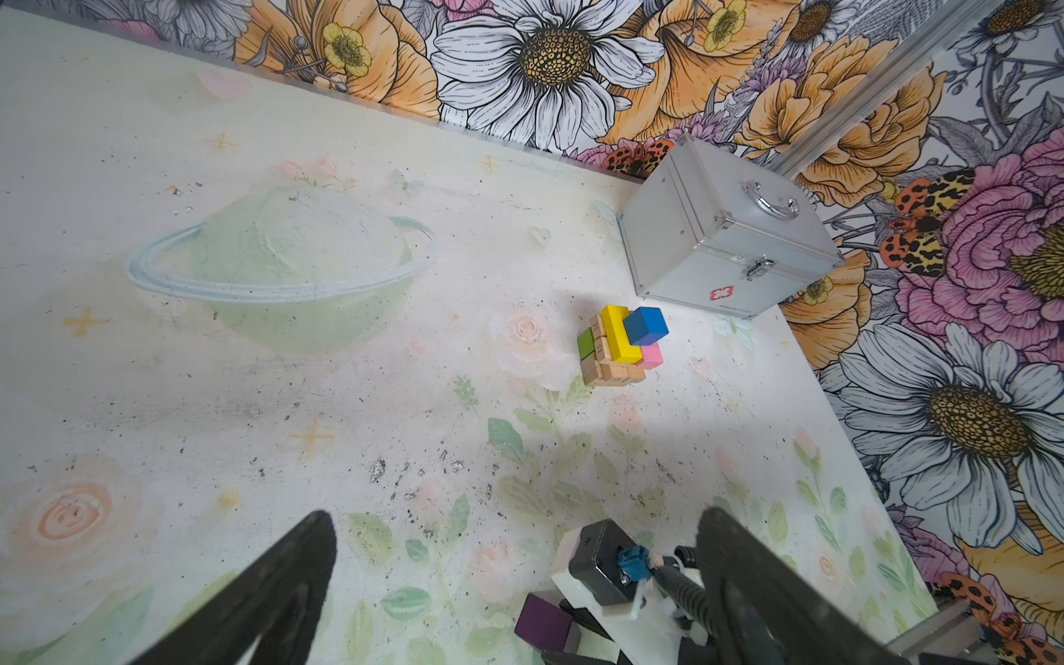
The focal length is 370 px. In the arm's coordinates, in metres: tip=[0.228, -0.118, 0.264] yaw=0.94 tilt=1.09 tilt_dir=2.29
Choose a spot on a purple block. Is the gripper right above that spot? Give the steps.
Purple block: pixel (544, 622)
Going straight down, the gripper lands at: (387, 569)
Offset right in the picture: about 0.125 m
Offset up in the picture: about -0.034 m
Picture right, in the arm's axes = (cos(yaw), sin(yaw)) = (cos(0.94), sin(0.94)) = (0.590, 0.808)
Picture up, in the arm's axes = (-sin(yaw), cos(yaw)) = (-0.808, 0.590)
Move = offset right * picture right + offset up * picture up = 0.125 * (0.590, 0.808) + (-0.034) * (-0.808, 0.590) = (0.101, 0.081) m
Target = tip + move = (0.228, -0.118) + (0.101, 0.081) = (0.329, -0.037) m
Length of the move = sqrt(0.101^2 + 0.081^2) = 0.129 m
Lined up (within 0.02 m)? 0.129 >= 0.02, so no
